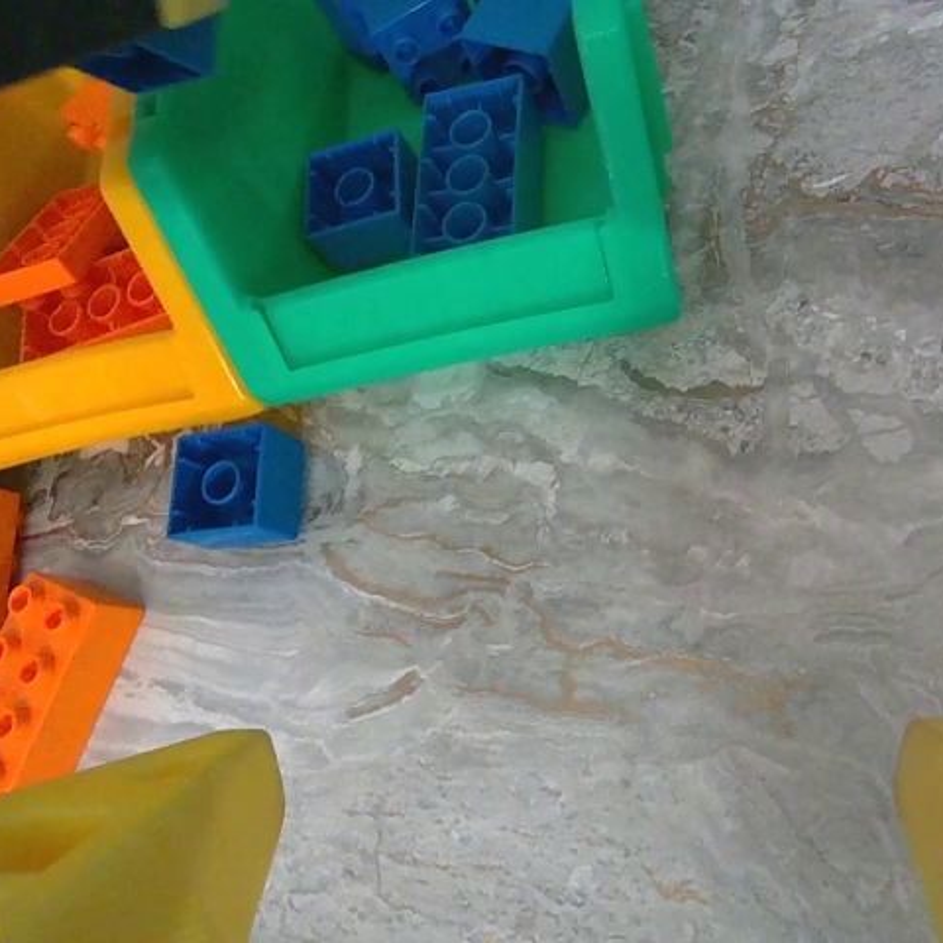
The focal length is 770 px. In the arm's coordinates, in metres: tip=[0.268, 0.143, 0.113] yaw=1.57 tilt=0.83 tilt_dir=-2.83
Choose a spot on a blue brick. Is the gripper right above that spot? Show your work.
Blue brick: at (238, 472)
Spot straight below the gripper: (719, 748)
Error right in the image: about -0.127 m
Error up in the image: about 0.077 m
Image right, in the arm's axes = (cos(yaw), sin(yaw)) = (cos(1.57), sin(1.57)) = (0.001, 1.000)
Image up, in the arm's axes = (-sin(yaw), cos(yaw)) = (-1.000, 0.001)
Move = error right * image right + error up * image up = -0.127 * (0.001, 1.000) + 0.077 * (-1.000, 0.001) = (-0.077, -0.127) m
Goal = tip + move = (0.268, 0.143) + (-0.077, -0.127) = (0.191, 0.016) m
Length of the move = sqrt((-0.077)^2 + (-0.127)^2) = 0.149 m
Lined up (within 0.02 m)? 0.149 >= 0.02, so no
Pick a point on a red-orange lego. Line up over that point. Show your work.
Red-orange lego: at (30, 712)
Spot straight below the gripper: (719, 748)
Error right in the image: about -0.195 m
Error up in the image: about 0.012 m
Image right, in the arm's axes = (cos(yaw), sin(yaw)) = (cos(1.57), sin(1.57)) = (0.001, 1.000)
Image up, in the arm's axes = (-sin(yaw), cos(yaw)) = (-1.000, 0.001)
Move = error right * image right + error up * image up = -0.195 * (0.001, 1.000) + 0.012 * (-1.000, 0.001) = (-0.012, -0.195) m
Goal = tip + move = (0.268, 0.143) + (-0.012, -0.195) = (0.256, -0.052) m
Length of the move = sqrt((-0.012)^2 + (-0.195)^2) = 0.195 m
Lined up to begin with (within 0.02 m)? 0.195 >= 0.02, so no
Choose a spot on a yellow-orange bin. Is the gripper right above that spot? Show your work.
Yellow-orange bin: at (160, 382)
Spot straight below the gripper: (719, 748)
Error right in the image: about -0.142 m
Error up in the image: about 0.100 m
Image right, in the arm's axes = (cos(yaw), sin(yaw)) = (cos(1.57), sin(1.57)) = (0.001, 1.000)
Image up, in the arm's axes = (-sin(yaw), cos(yaw)) = (-1.000, 0.001)
Move = error right * image right + error up * image up = -0.142 * (0.001, 1.000) + 0.100 * (-1.000, 0.001) = (-0.100, -0.142) m
Goal = tip + move = (0.268, 0.143) + (-0.100, -0.142) = (0.168, 0.001) m
Length of the move = sqrt((-0.100)^2 + (-0.142)^2) = 0.174 m
Lined up (within 0.02 m)? 0.174 >= 0.02, so no
